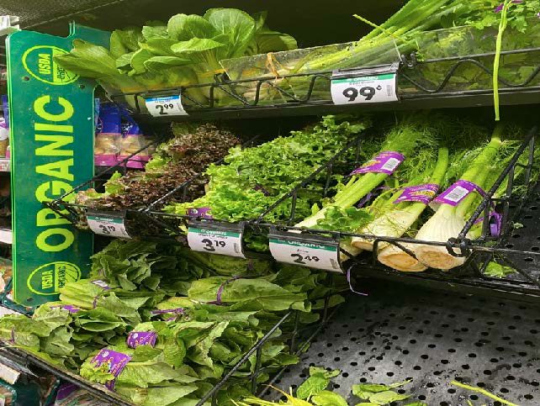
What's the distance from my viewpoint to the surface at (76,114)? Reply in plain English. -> It's about 5.2 ft away.
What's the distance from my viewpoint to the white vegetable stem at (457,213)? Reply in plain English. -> It's about 3.6 ft away.
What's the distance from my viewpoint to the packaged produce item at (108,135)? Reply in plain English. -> It's about 5.4 ft away.
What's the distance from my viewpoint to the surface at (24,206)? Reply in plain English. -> It's about 5.1 ft away.
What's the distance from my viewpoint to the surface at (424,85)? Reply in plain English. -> It's about 3.7 ft away.
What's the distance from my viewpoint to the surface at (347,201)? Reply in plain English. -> It's about 3.9 ft away.
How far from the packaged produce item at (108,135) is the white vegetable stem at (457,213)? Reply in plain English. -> About 2.7 ft, straight-line.
